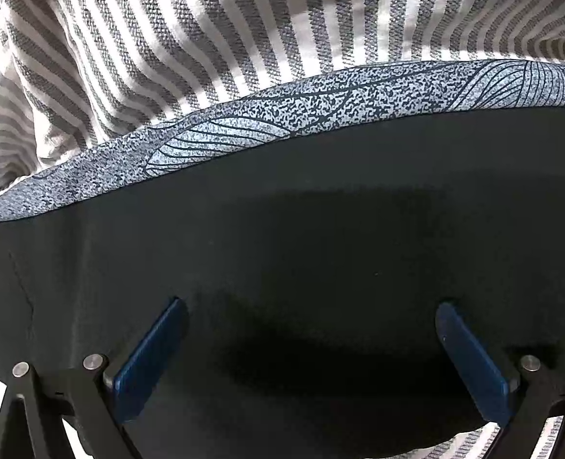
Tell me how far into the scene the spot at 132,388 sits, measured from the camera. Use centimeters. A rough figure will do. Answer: About 7 cm
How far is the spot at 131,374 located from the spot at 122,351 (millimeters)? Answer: About 9 mm
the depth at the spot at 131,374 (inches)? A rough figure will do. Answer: About 3 in
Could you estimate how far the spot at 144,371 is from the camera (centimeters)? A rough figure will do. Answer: About 8 cm
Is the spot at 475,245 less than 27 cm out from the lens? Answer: Yep
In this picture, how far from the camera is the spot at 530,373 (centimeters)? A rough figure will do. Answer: About 5 cm
